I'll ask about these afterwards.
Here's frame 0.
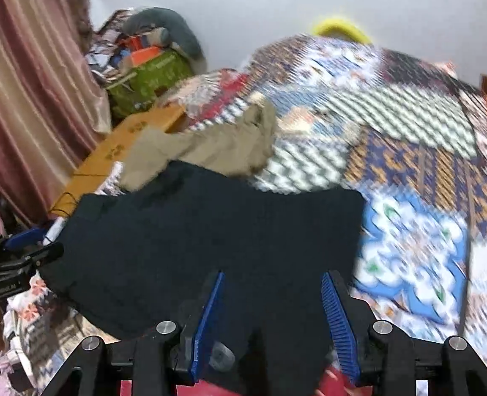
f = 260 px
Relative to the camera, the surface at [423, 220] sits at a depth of 23cm.
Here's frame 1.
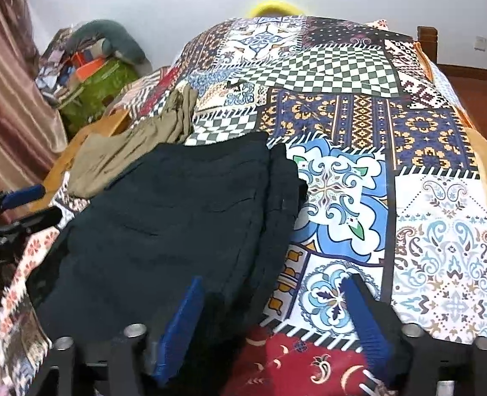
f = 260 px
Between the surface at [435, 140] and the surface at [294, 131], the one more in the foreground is the surface at [435, 140].
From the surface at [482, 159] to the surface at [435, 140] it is 6cm.
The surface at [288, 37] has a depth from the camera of 56cm.
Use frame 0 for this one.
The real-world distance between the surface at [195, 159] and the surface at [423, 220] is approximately 35cm.
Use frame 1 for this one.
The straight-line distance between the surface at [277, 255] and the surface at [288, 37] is 59cm.
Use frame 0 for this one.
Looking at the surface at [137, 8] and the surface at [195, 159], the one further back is the surface at [137, 8].
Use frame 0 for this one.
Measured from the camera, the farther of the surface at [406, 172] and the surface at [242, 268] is the surface at [406, 172].
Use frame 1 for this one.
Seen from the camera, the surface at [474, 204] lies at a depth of 18cm.
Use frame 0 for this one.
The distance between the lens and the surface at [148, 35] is 143cm.
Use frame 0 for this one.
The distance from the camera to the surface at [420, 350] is 6cm.
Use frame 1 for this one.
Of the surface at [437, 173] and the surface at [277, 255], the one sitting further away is the surface at [437, 173].
